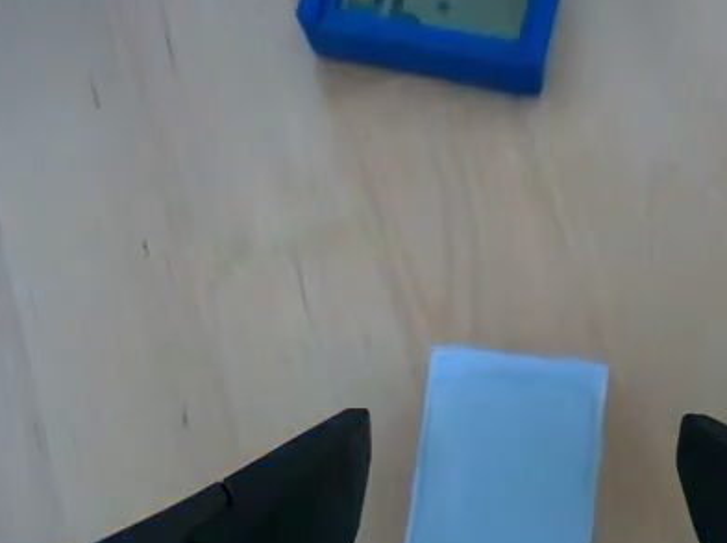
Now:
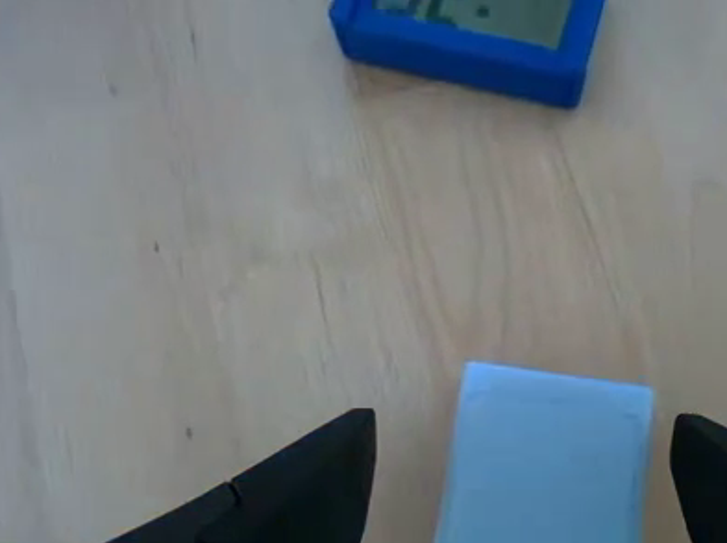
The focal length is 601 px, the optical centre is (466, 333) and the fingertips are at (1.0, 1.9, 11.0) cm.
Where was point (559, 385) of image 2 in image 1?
[521, 365]
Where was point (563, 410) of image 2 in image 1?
[523, 391]
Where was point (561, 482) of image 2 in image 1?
[523, 458]
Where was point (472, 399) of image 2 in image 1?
[440, 384]
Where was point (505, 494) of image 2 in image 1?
[472, 470]
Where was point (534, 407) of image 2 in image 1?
[496, 389]
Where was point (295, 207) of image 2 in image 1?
[274, 202]
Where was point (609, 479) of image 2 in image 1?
[566, 454]
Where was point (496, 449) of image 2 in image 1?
[462, 429]
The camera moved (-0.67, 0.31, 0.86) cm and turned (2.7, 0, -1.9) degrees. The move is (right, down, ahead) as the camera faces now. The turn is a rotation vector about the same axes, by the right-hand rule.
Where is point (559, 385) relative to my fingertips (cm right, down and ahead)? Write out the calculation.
Same point in image 1: (521, 365)
Lens distortion: small
Corrected for the turn = (521, 365) rotated by (-2.7, 0, 1.9) degrees = (520, 395)
Parallax in x = 520 - 559 = -39 px
Pixels from centre = 520 - 466 = 54 px
Depth = (focal length · move right - pixels from centre · move ahead) / parallax = (601 · (-0.67) - 54 · 0.86) / (-39) = (-402.67 - 46.44) / (-39) = -449.11 / (-39) = 11.5 cm
Right of the camera = (x - centre x) · depth / focal length = (559 - 466) · 11.5 / 601 = 1.8 cm
Down from the camera = (y - centre y) · depth / focal length = (385 - 333) · 11.5 / 601 = 1.0 cm
From the fingertips = (right, down, depth) - fingertips = (1.8, 1.0, 11.5) - (1.0, 1.9, 11.0) = (0.8, -0.9, 0.5) cm
Would closing now pinch that exact spot? maybe
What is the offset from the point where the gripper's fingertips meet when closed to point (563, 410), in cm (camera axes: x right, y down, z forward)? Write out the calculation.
Same point in image 1: (523, 391)
Lens distortion: small
Corrected for the turn = (523, 391) rotated by (-2.7, 0, 1.9) degrees = (521, 422)
Parallax in x = 521 - 563 = -42 px
Pixels from centre = 521 - 466 = 55 px
Depth = (focal length · move right - pixels from centre · move ahead) / parallax = (601 · (-0.67) - 55 · 0.86) / (-42) = (-402.67 - 47.3) / (-42) = -449.97 / (-42) = 10.7 cm
Right of the camera = (x - centre x) · depth / focal length = (563 - 466) · 10.7 / 601 = 1.7 cm
Down from the camera = (y - centre y) · depth / focal length = (410 - 333) · 10.7 / 601 = 1.4 cm
From the fingertips = (right, down, depth) - fingertips = (1.7, 1.4, 10.7) - (1.0, 1.9, 11.0) = (0.7, -0.5, -0.3) cm
Would closing now pinch that exact spot? yes
